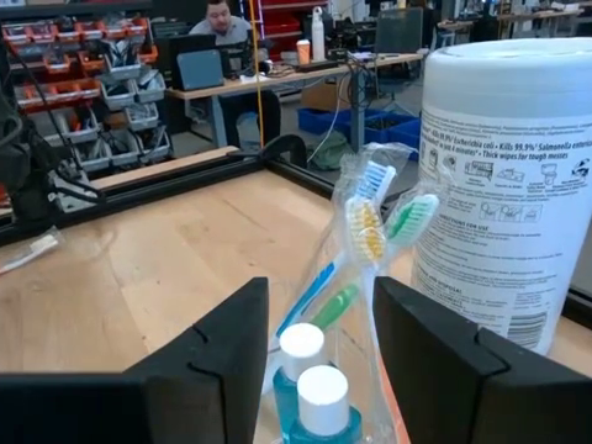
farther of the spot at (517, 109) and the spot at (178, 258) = The spot at (178, 258)
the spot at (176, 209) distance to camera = 59.0 cm
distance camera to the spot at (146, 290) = 40.8 cm
